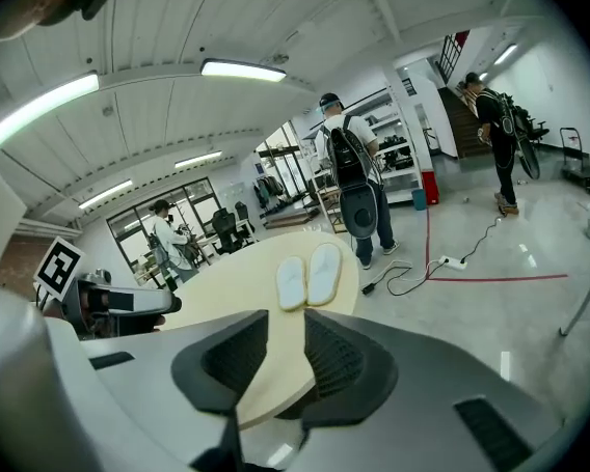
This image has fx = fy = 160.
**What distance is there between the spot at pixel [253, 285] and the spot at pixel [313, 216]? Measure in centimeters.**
368.9 cm

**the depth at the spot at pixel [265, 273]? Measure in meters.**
0.599 m

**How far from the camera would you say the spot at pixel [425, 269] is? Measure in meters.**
1.153 m

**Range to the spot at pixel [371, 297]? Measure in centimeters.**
118.0 cm

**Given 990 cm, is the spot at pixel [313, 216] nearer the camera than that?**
yes

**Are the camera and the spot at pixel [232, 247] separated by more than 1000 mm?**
yes

